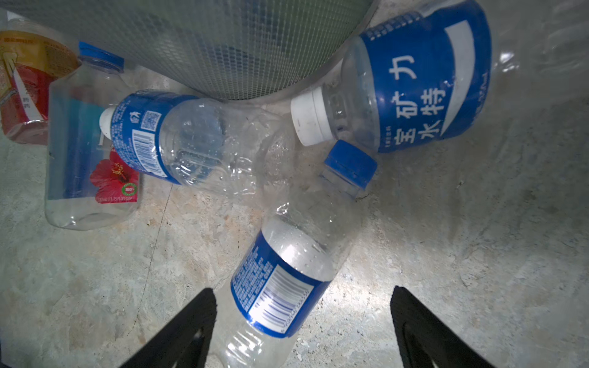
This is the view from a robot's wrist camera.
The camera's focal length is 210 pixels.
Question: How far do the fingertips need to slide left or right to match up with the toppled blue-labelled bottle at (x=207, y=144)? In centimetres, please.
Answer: Left 5.7 centimetres

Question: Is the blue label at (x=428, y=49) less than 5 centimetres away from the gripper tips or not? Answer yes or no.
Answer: No

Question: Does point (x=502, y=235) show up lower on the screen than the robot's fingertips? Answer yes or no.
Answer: No

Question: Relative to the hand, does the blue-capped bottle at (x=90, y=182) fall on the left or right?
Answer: Left

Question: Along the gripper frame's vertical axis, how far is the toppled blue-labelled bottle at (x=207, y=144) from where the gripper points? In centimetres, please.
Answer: Up 4.9 centimetres

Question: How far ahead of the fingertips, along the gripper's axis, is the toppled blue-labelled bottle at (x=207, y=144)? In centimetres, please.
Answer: Approximately 6.3 centimetres

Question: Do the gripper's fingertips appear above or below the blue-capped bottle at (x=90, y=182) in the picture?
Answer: Below

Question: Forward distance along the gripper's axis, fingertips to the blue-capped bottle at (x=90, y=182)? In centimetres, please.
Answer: Approximately 9.9 centimetres

